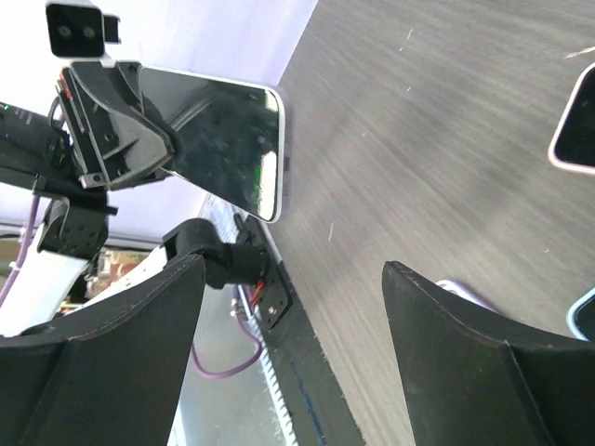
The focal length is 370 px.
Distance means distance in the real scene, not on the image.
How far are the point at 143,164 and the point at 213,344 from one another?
501 mm

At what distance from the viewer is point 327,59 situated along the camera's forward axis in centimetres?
52.6

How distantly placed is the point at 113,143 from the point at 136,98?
0.04m

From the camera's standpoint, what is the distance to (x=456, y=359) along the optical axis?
0.08 meters

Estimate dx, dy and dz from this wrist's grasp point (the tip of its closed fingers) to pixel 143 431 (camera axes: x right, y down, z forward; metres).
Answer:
(-0.038, 0.036, -0.056)

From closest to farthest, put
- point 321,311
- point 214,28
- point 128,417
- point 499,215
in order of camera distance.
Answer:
1. point 128,417
2. point 499,215
3. point 321,311
4. point 214,28

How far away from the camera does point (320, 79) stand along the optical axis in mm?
534

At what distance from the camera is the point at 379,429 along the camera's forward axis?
35.0 cm

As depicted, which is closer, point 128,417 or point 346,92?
point 128,417

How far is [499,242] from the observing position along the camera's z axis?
28.5 cm

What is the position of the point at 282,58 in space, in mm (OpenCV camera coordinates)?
(-31, -310, 683)

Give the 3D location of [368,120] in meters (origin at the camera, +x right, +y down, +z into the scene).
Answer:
(0.083, -0.122, 0.434)

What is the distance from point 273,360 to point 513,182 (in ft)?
1.25

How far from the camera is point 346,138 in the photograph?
461 millimetres

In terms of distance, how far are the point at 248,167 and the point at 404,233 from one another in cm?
21.2

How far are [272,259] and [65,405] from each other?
487 millimetres

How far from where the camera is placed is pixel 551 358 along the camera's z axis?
1.97 inches

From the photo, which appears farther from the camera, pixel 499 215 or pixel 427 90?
pixel 427 90

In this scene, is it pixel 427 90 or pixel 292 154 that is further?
pixel 292 154

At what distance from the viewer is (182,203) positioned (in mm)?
832

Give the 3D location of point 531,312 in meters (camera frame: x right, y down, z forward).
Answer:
(0.167, 0.065, 0.259)

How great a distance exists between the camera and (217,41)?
0.63 meters

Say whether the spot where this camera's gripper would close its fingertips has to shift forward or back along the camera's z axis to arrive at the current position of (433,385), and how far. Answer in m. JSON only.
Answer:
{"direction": "back", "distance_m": 0.056}

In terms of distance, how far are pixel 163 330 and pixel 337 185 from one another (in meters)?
0.38

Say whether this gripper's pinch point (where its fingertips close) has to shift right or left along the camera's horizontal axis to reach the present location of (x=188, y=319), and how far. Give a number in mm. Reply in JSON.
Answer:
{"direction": "left", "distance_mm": 37}

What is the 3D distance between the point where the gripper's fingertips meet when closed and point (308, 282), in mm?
336

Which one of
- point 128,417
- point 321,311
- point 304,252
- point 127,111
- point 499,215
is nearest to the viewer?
point 128,417
